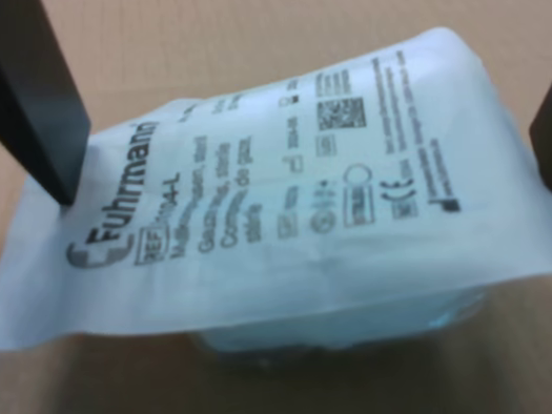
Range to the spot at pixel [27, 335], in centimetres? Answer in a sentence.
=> I'd estimate 11.2 cm.
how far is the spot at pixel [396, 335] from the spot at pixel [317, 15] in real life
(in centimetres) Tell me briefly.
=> 14.1 cm
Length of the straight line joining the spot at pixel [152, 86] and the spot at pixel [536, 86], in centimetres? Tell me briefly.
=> Looks like 11.4 cm.
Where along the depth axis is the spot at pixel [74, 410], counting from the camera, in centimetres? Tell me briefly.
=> Around 11.1 cm.
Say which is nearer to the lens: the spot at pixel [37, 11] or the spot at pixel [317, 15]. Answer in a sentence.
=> The spot at pixel [37, 11] is nearer the lens.
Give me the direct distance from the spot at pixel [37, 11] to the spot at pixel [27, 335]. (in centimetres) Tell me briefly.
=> Just about 5.3 cm.
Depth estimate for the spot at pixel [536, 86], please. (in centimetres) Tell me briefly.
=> Maybe 19.4 cm.
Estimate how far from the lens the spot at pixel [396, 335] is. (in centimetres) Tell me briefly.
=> 12.3 cm, roughly.
